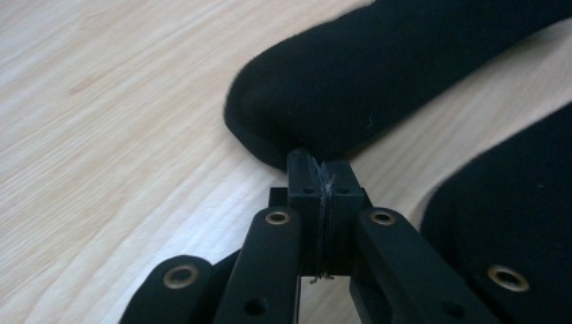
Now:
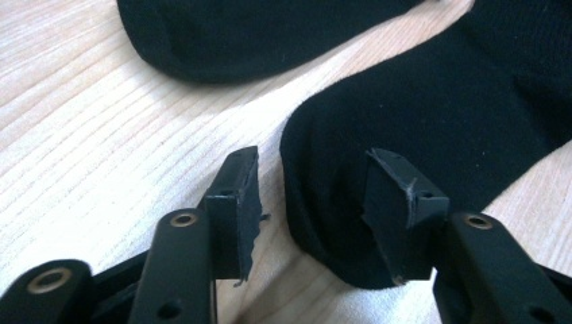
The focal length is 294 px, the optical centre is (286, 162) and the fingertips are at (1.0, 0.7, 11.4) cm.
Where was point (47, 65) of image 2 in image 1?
[188, 163]
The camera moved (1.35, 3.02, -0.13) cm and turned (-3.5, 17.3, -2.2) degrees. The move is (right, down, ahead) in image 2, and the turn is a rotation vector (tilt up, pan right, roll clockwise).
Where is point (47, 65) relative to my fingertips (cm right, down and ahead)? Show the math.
Same point in image 1: (188, 163)
Lens distortion: small
Without the rotation = (188, 163) rotated by (3.5, -17.3, 2.2) degrees = (75, 137)
Parallax in y = 137 - 65 = 72 px
Pixels from centre = 137 - 162 = -25 px
Depth = (focal length * move down - pixels from centre * move ahead) / parallax = (294 * 3.02 - (-25) * (-0.13)) / 72 = (887.88 - 3.25) / 72 = 884.63 / 72 = 12.3 cm
Right of the camera = (x - centre x) * depth / focal length = (47 - 286) * 12.3 / 294 = -10.0 cm
Down from the camera = (y - centre y) * depth / focal length = (65 - 162) * 12.3 / 294 = -4.1 cm
Offset = (right, down, depth) - fingertips = (-10.0, -4.1, 12.3) - (1.0, 0.7, 11.4) = (-11.0, -4.8, 0.9) cm
Between the fingers? no
